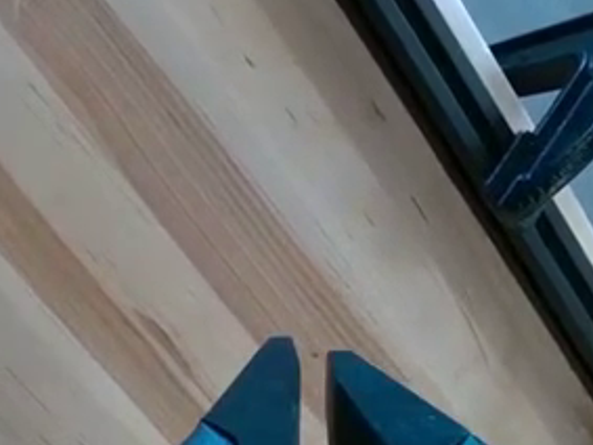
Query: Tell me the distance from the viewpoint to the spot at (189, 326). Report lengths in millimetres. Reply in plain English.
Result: The distance from the camera to the spot at (189, 326) is 226 millimetres.
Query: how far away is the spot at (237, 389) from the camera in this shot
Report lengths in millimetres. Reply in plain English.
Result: The camera sees the spot at (237, 389) at a depth of 85 millimetres.
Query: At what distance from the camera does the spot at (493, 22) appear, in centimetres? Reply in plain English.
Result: The distance from the camera to the spot at (493, 22) is 130.5 centimetres.
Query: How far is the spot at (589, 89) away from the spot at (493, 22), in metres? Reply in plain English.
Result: The distance from the spot at (589, 89) to the spot at (493, 22) is 1.131 metres.
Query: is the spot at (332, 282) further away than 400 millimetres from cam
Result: no
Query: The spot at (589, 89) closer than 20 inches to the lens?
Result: yes
